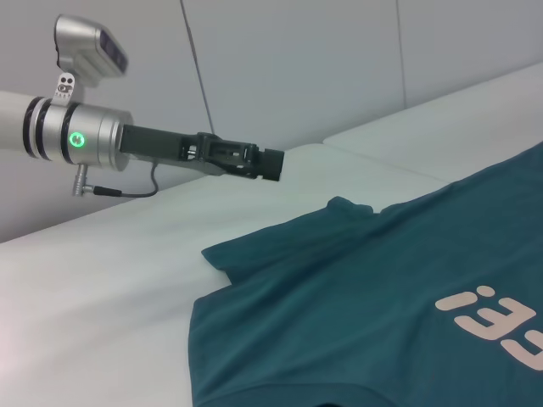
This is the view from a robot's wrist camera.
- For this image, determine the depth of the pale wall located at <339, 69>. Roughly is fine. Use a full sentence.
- The camera sees the pale wall located at <339, 69> at a depth of 0.94 m.
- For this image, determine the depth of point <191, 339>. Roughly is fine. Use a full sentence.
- The camera sees point <191, 339> at a depth of 0.44 m.
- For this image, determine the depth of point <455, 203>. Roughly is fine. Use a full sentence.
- The camera sees point <455, 203> at a depth of 0.58 m.
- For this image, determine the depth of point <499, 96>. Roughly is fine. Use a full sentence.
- The camera sees point <499, 96> at a depth of 0.96 m.
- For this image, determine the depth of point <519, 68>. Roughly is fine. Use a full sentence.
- The camera sees point <519, 68> at a depth of 1.11 m.
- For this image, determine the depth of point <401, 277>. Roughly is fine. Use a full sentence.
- The camera sees point <401, 277> at a depth of 0.46 m.
